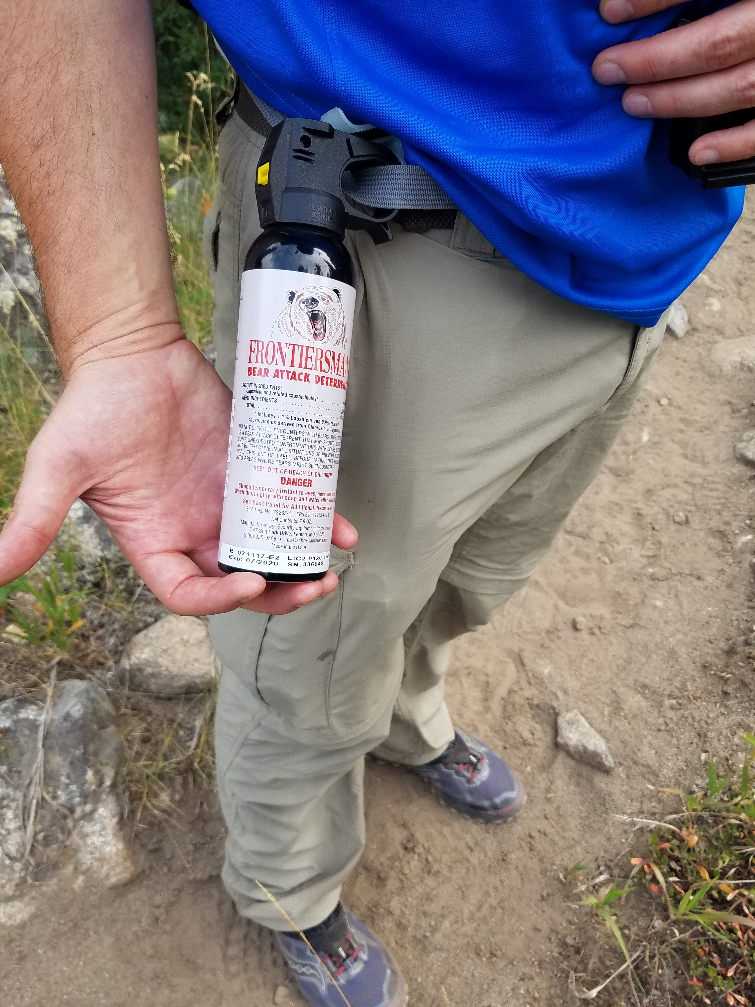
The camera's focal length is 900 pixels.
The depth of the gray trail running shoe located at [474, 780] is 155 cm.
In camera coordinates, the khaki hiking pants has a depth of 95 cm.
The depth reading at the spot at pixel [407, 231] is 88 cm.
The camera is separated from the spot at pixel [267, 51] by 82 cm.
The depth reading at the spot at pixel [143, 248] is 88 cm.
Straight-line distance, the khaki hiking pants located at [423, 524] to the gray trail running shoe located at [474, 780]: 76 cm.
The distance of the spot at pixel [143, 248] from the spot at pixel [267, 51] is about 22 cm.
